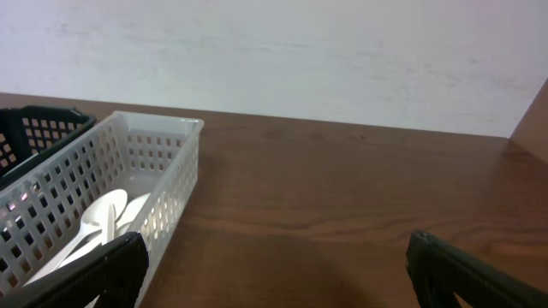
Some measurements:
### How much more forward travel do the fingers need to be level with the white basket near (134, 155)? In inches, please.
About 10.7 in.

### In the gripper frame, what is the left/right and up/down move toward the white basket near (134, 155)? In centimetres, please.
Left by 19.1 cm, down by 9.1 cm.

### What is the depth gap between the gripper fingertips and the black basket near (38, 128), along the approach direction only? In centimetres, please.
About 26.9 cm.

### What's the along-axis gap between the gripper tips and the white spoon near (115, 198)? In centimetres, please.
About 20.4 cm.

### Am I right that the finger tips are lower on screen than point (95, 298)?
No.

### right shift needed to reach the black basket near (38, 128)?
No.

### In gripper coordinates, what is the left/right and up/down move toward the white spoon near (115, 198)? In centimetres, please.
Left by 18.8 cm, down by 11.5 cm.

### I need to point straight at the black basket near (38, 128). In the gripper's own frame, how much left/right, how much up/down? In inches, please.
Left by 12.1 in, down by 2.0 in.

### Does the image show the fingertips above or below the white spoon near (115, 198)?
Below.

